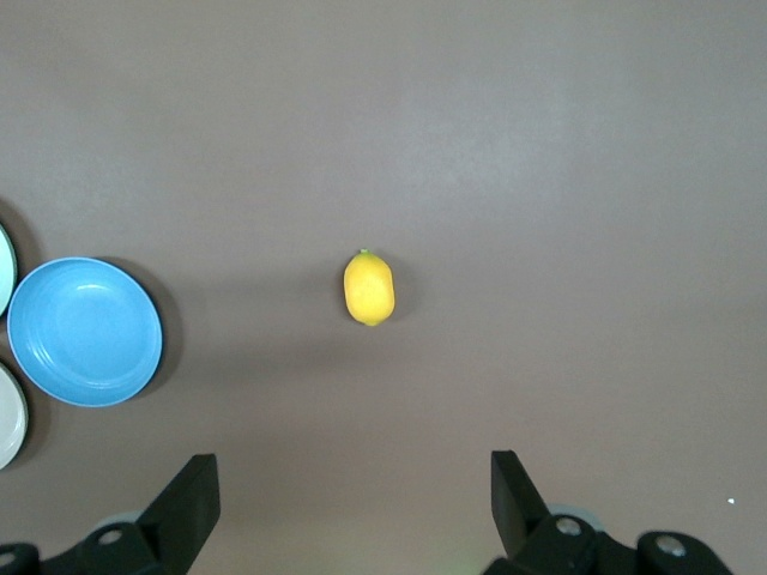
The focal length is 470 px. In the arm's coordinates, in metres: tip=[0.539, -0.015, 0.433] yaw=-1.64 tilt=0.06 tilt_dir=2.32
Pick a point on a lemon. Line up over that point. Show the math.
Lemon: pixel (368, 284)
Where the gripper would land: (387, 288)
Error right in the picture ≈ -0.021 m
Error up in the picture ≈ 0.006 m
Picture right, in the arm's axes = (cos(yaw), sin(yaw)) = (cos(-1.64), sin(-1.64)) = (-0.069, -0.998)
Picture up, in the arm's axes = (-sin(yaw), cos(yaw)) = (0.998, -0.069)
Move = error right × picture right + error up × picture up = -0.021 × (-0.069, -0.998) + 0.006 × (0.998, -0.069) = (0.007, 0.021) m
Goal = tip + move = (0.539, -0.015) + (0.007, 0.021) = (0.546, 0.006) m
Distance to move = √(0.007² + 0.021²) = 0.022 m
Lined up to begin with (within 0.02 m)? 0.022 ≥ 0.02, so no
